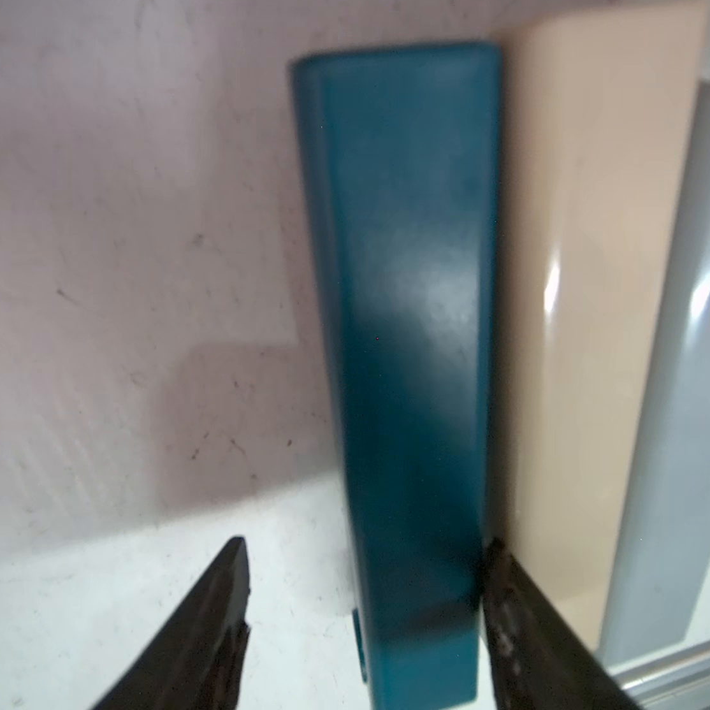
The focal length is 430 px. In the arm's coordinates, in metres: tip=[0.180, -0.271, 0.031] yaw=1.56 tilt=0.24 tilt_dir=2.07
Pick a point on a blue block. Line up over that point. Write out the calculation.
Blue block: pixel (398, 339)
Going straight down, the gripper lands at: (358, 563)
Offset right in the picture ~ 0.003 m
Offset up in the picture ~ 0.056 m
Picture right, in the arm's axes = (cos(yaw), sin(yaw)) = (cos(1.56), sin(1.56)) = (0.011, 1.000)
Picture up, in the arm's axes = (-sin(yaw), cos(yaw)) = (-1.000, 0.011)
Move = offset right * picture right + offset up * picture up = 0.003 * (0.011, 1.000) + 0.056 * (-1.000, 0.011) = (-0.056, 0.004) m
Goal = tip + move = (0.180, -0.271) + (-0.056, 0.004) = (0.124, -0.267) m
Length of the move = sqrt((-0.056)**2 + 0.004**2) = 0.056 m
Lined up already (within 0.02 m)? 0.056 >= 0.02, so no
